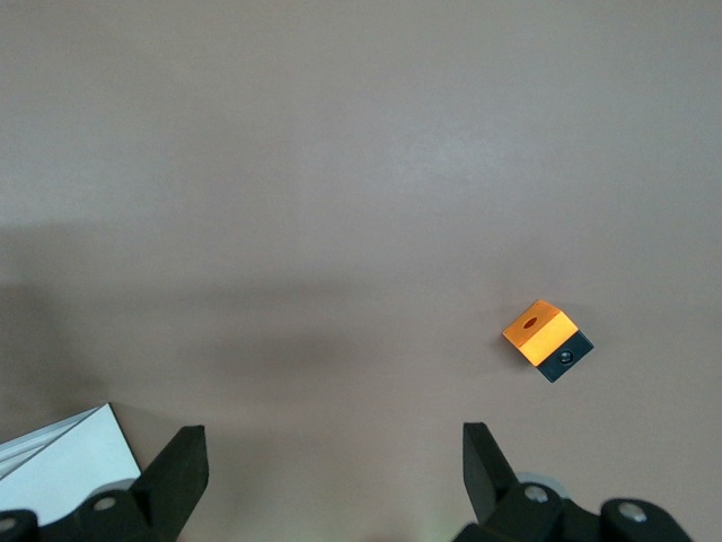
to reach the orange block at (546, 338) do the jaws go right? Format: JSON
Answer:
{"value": true}
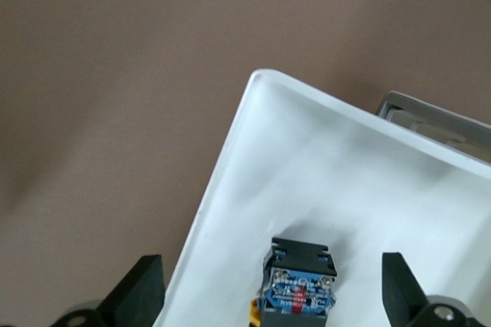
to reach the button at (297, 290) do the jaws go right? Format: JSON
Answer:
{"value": true}
